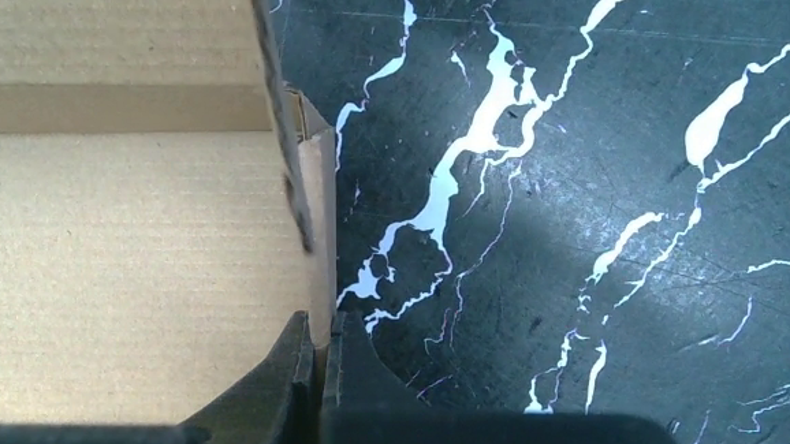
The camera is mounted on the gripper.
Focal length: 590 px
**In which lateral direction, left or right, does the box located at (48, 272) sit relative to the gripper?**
Left, no doubt.

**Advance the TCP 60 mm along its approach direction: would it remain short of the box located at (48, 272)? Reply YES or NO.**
NO

